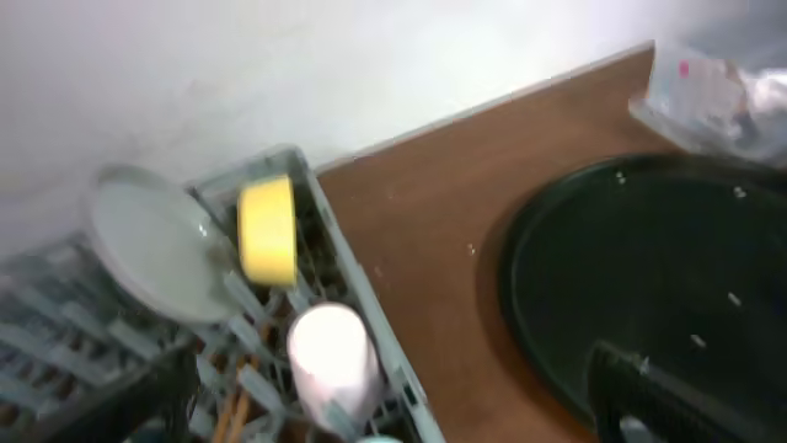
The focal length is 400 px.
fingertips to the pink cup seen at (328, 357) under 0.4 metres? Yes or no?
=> yes
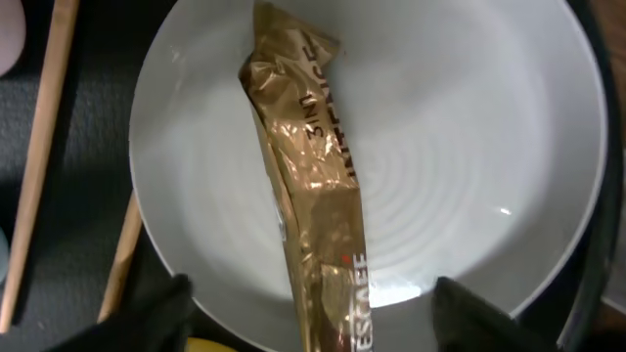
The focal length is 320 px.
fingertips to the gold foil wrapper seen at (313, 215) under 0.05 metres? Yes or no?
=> yes
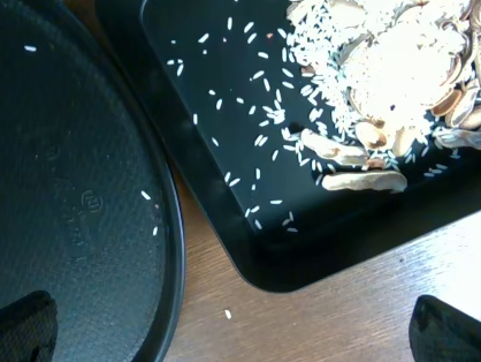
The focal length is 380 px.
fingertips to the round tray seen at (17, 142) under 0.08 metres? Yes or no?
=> no
